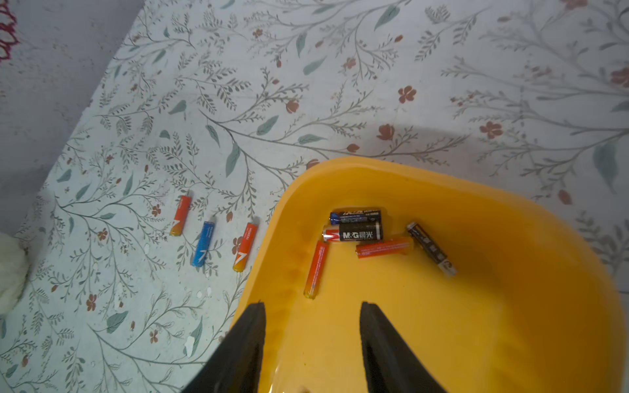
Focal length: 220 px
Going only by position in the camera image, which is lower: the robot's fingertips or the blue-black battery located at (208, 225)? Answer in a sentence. In the camera image, the robot's fingertips appear lower than the blue-black battery located at (208, 225).
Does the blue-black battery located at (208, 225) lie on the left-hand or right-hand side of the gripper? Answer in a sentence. Relative to my fingers, the blue-black battery located at (208, 225) is on my left.
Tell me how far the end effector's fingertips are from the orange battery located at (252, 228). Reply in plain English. Distance from the fingertips to the orange battery located at (252, 228): 5.4 in.
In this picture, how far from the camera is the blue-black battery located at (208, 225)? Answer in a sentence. The distance from the camera to the blue-black battery located at (208, 225) is 9.2 in.
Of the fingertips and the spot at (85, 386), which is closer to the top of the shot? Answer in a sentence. The fingertips are closer to the top edge than the spot at (85, 386).
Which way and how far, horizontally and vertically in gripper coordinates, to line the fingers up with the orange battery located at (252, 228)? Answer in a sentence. In the tool frame, pointing the fingers straight at the orange battery located at (252, 228) calls for a shift of 2.4 in to the left and 1.5 in down.
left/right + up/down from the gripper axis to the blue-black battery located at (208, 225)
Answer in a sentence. The sideways and vertical offset from the gripper's axis to the blue-black battery located at (208, 225) is 4.4 in to the left and 1.8 in down.
